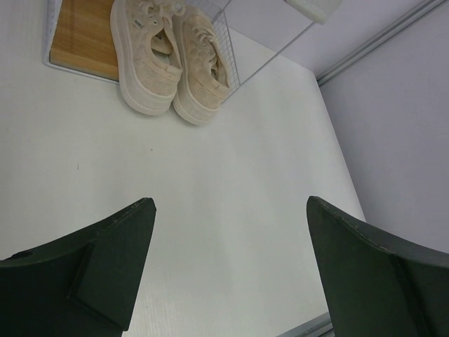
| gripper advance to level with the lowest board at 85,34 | 33.8 centimetres. |
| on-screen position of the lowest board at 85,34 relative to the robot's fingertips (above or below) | Above. |
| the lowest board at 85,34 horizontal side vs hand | Left. |
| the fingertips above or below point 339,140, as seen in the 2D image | Below. |
